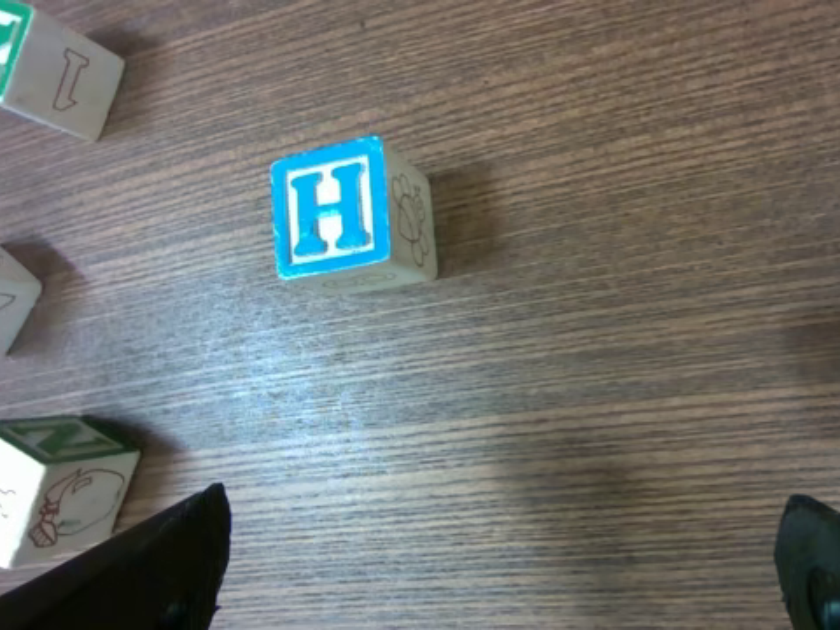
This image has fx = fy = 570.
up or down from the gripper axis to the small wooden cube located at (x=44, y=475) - Down.
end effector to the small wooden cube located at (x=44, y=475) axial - 4.5 cm.
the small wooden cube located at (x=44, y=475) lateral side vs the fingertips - Left.
